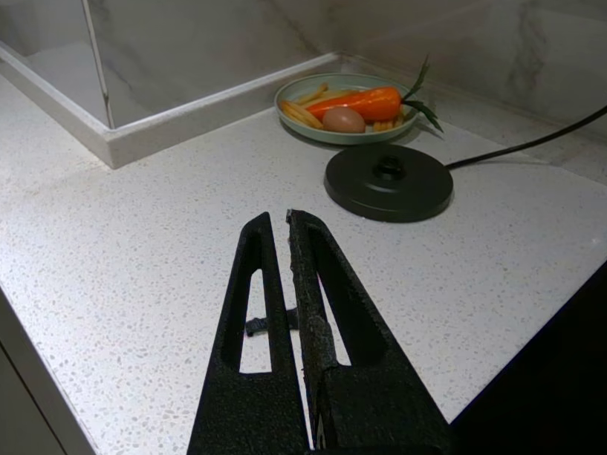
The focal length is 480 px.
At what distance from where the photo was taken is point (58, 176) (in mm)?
551

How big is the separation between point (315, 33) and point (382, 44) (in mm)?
101

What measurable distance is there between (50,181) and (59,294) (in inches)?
7.78

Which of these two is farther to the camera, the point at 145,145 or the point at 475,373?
the point at 145,145

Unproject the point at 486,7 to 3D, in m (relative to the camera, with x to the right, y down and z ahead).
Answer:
(0.213, -0.260, 0.597)

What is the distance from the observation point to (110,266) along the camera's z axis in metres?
0.44

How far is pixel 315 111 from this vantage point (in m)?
0.66

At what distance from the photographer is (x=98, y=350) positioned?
36.2cm

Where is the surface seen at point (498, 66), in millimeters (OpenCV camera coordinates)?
(239, -199, 627)

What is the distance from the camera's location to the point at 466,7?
0.61 metres

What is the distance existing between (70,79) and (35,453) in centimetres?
59.8

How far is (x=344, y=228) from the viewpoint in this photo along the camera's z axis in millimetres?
496

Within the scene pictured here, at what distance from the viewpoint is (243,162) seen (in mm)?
590

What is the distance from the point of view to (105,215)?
49.5cm

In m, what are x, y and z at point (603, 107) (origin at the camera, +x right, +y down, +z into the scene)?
(0.317, -0.127, 0.549)

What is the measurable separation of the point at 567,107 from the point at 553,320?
302 mm

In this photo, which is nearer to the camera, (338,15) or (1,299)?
(1,299)

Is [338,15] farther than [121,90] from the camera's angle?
Yes

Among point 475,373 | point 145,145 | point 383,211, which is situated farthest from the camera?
point 145,145

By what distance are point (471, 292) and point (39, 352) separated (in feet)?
1.20

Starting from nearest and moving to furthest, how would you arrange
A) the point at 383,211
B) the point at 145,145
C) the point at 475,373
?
the point at 475,373 < the point at 383,211 < the point at 145,145

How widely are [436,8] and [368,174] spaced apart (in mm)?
255

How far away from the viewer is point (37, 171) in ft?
1.83
